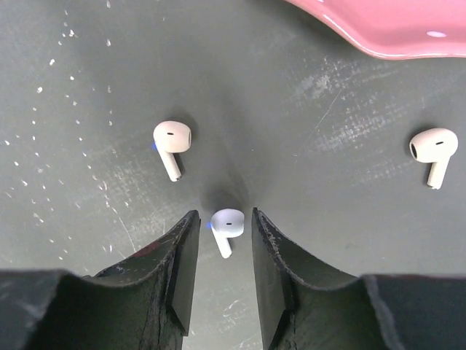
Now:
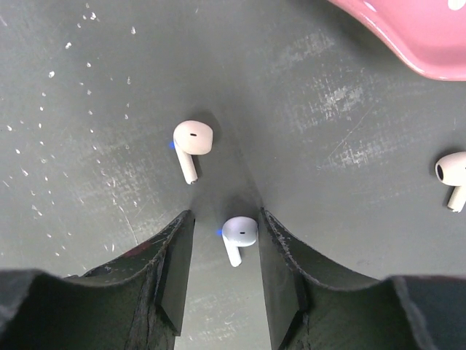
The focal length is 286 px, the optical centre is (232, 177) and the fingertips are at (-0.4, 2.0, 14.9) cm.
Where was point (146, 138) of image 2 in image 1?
[131, 142]
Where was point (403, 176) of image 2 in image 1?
[379, 158]
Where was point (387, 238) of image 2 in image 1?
[372, 221]
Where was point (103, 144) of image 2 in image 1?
[91, 150]
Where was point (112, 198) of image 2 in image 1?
[105, 201]
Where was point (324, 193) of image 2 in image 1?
[304, 180]
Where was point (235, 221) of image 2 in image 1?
[222, 213]
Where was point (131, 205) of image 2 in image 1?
[123, 206]
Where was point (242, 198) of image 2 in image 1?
[227, 191]
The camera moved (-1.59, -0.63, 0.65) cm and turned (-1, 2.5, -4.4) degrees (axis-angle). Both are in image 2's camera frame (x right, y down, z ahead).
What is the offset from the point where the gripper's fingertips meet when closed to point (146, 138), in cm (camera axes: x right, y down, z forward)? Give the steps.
Match in image 1: (131, 142)
Lens distortion: small
Without the rotation = (131, 142) rotated by (1, -2.5, 4.4) degrees = (120, 128)
Disparity in x = 120 - 146 = -26 px
Pixels from centre = 120 - 232 = -112 px
Depth = (focal length * move right - pixels from centre * move ahead) / disparity = (286 * (-1.59) - (-112) * 0.65) / (-26) = (-454.74 - (-72.8)) / (-26) = -381.94 / (-26) = 14.7 cm
Right of the camera = (x - centre x) * depth / focal length = (146 - 232) * 14.7 / 286 = -4.4 cm
Down from the camera = (y - centre y) * depth / focal length = (138 - 177) * 14.7 / 286 = -2.0 cm
Offset = (right, down, depth) - fingertips = (-4.4, -2.0, 14.7) - (-0.4, 2.0, 14.9) = (-4.0, -4.0, -0.2) cm
Would closing now pinch that exact spot? no
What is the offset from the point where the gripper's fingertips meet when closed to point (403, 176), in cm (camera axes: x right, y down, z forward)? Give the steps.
Match in image 1: (379, 158)
Lens distortion: small
Without the rotation = (379, 158) rotated by (1, -2.5, 4.4) degrees = (365, 164)
Disparity in x = 365 - 403 = -38 px
Pixels from centre = 365 - 232 = 133 px
Depth = (focal length * move right - pixels from centre * move ahead) / disparity = (286 * (-1.59) - 133 * 0.65) / (-38) = (-454.74 - 86.45) / (-38) = -541.19 / (-38) = 14.2 cm
Right of the camera = (x - centre x) * depth / focal length = (403 - 232) * 14.2 / 286 = 8.5 cm
Down from the camera = (y - centre y) * depth / focal length = (176 - 177) * 14.2 / 286 = 0.0 cm
Offset = (right, down, depth) - fingertips = (8.5, 0.0, 14.2) - (-0.4, 2.0, 14.9) = (8.9, -2.0, -0.7) cm
Would closing now pinch that exact spot? no
